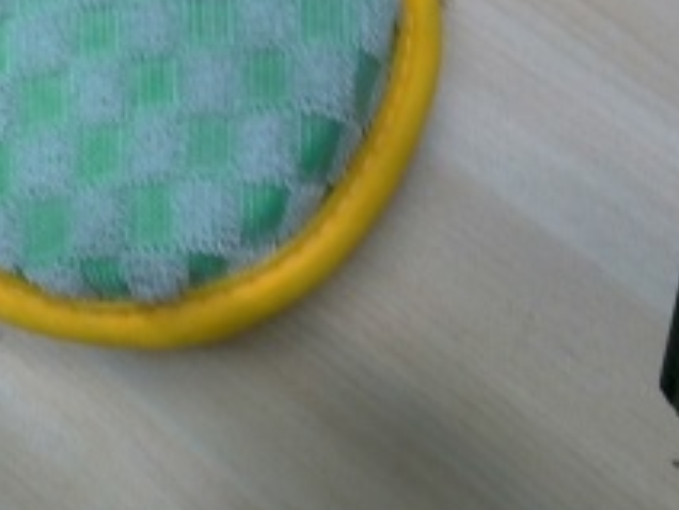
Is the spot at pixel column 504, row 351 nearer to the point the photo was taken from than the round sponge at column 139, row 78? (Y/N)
N
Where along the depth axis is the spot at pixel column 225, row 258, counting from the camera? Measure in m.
The spot at pixel column 225, row 258 sits 0.123 m from the camera.
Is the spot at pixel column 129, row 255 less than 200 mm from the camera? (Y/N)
Y
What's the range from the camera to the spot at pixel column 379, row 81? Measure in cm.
The spot at pixel column 379, row 81 appears at a camera distance of 13.3 cm.
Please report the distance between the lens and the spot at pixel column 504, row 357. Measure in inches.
In camera coordinates, the spot at pixel column 504, row 357 has a depth of 5.8 in.
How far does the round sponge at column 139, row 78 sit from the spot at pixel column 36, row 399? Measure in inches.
The real-world distance between the spot at pixel column 36, row 399 and the round sponge at column 139, row 78 is approximately 2.8 in.
